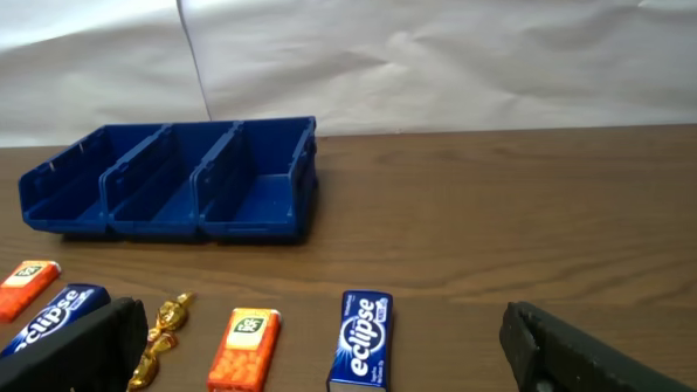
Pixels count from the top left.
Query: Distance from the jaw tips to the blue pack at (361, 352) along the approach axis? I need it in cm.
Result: 9.7cm
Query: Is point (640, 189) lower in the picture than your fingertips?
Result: no
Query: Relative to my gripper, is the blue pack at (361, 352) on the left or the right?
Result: right
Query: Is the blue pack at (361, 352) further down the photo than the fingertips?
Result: yes
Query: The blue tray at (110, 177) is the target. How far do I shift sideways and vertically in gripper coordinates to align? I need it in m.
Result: left by 0.229m, down by 0.105m
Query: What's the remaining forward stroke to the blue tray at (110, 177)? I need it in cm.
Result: 27.2cm
